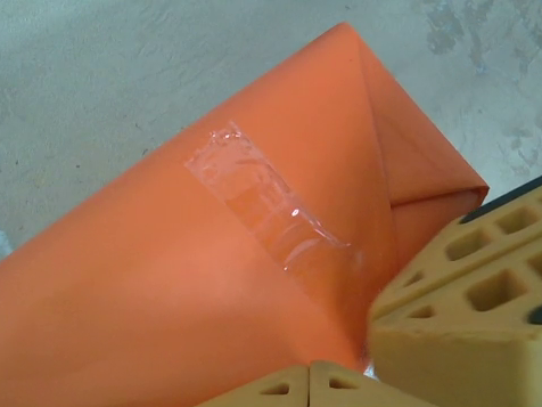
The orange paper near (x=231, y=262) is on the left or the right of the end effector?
left
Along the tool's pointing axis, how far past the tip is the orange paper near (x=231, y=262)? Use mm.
7
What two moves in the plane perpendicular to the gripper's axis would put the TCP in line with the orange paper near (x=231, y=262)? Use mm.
15 to the left, 25 up
